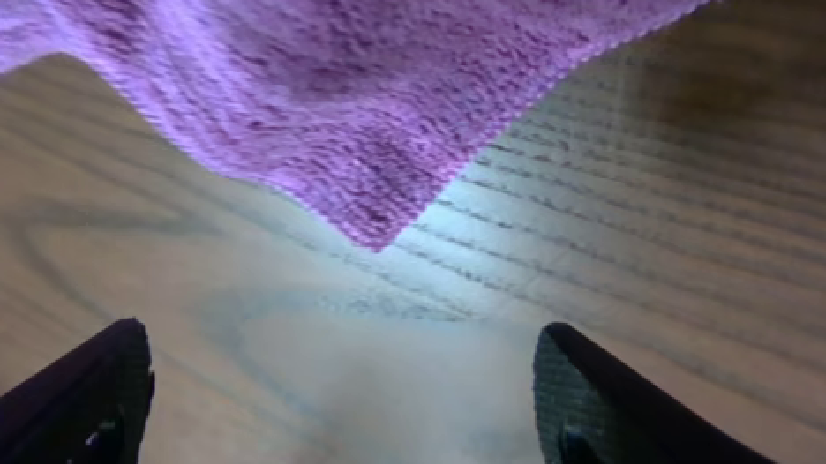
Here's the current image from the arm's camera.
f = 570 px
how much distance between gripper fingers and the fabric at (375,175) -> 2.1 inches
